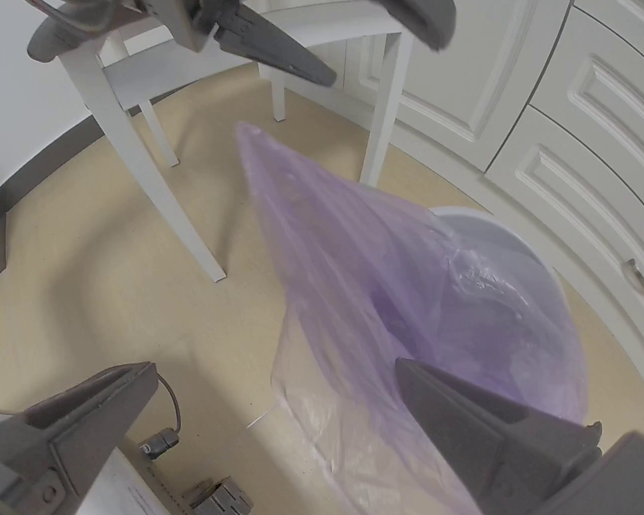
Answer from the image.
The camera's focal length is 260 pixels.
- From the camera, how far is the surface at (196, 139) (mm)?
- 627 millimetres
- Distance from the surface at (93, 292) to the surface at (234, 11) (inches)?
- 22.7 inches
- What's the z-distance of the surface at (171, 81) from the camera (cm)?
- 15.1 centimetres
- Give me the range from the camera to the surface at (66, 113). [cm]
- 49.0 centimetres
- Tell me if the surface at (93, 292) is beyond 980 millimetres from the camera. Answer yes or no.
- no
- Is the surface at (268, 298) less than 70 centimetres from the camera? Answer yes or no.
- yes
